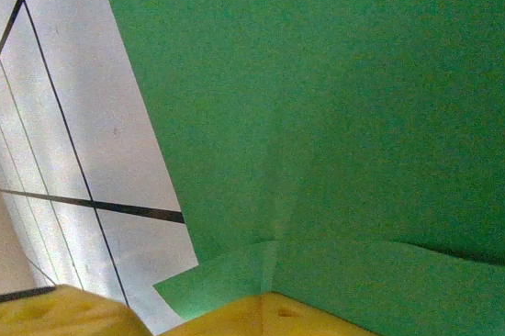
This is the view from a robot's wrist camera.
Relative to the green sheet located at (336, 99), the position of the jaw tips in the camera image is lower.
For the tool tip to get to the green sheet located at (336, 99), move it 0.012 metres to the right, 0.058 metres up and 0.008 metres back.
